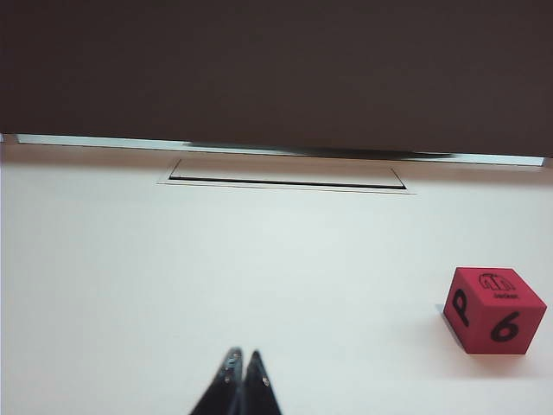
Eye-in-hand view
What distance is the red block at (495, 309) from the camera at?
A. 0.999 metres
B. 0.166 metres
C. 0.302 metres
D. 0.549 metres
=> C. 0.302 metres
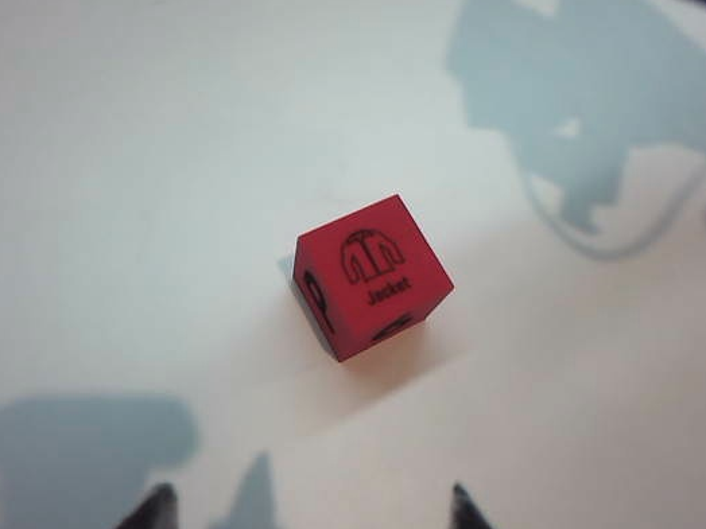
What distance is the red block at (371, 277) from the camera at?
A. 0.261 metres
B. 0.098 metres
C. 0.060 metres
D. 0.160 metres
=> A. 0.261 metres
